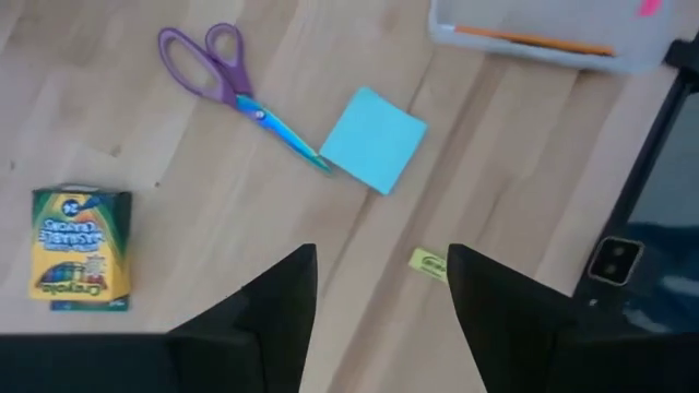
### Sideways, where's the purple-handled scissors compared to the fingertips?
0.125 m left

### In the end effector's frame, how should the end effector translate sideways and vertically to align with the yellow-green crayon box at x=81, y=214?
0.250 m left, 0.062 m down

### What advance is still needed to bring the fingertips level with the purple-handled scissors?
Approx. 0.251 m

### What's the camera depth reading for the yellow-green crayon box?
Approx. 0.309 m

